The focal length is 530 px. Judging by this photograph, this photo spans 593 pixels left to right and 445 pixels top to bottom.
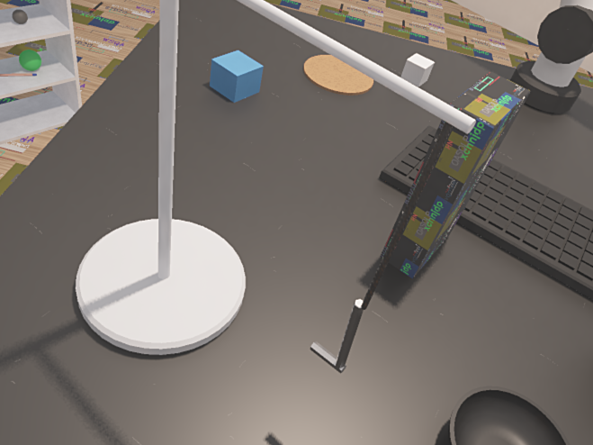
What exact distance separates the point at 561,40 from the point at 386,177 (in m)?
0.35

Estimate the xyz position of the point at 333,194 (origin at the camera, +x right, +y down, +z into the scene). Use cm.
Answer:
(3.9, -3.0, 55.3)

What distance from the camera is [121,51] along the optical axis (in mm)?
2256

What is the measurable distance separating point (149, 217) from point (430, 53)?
57.0cm

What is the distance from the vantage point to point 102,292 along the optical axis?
399 mm

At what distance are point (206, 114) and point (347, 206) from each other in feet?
0.66

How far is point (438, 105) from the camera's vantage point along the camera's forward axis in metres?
0.19

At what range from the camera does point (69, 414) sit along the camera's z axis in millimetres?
345

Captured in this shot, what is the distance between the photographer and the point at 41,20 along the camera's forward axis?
165.6 centimetres

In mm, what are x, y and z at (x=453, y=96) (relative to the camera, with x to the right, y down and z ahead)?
(227, -180, 755)

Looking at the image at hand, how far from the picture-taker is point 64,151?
0.52 meters

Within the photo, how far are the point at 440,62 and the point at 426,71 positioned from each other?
10.1cm

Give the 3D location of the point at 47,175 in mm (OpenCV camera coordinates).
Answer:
(-234, -44, 494)

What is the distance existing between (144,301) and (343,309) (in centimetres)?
16.3

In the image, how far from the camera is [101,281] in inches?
15.97

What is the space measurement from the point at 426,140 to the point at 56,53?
1592 mm

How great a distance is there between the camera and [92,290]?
39.8cm

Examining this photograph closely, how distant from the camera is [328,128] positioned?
638mm
